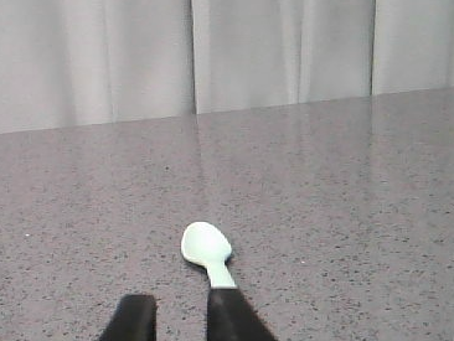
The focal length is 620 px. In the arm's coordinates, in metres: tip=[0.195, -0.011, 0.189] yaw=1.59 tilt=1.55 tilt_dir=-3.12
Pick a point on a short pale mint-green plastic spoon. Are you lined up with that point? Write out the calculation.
Short pale mint-green plastic spoon: pixel (207, 243)
Going straight down, the gripper lands: below the picture
Gap right in the picture ≈ 0.017 m
Gap up in the picture ≈ 0.265 m
Picture right, in the arm's axes = (cos(yaw), sin(yaw)) = (cos(1.59), sin(1.59)) = (-0.019, 1.000)
Picture up, in the arm's axes = (-sin(yaw), cos(yaw)) = (-1.000, -0.019)
Move = gap right × picture right + gap up × picture up = 0.017 × (-0.019, 1.000) + 0.265 × (-1.000, -0.019) = (-0.265, 0.012) m
Goal = tip + move = (0.195, -0.011) + (-0.265, 0.012) = (-0.070, 0.001) m
Distance to move = √((-0.265)² + 0.012²) = 0.265 m
Lined up (within 0.02 m)? 0.265 ≥ 0.02, so no
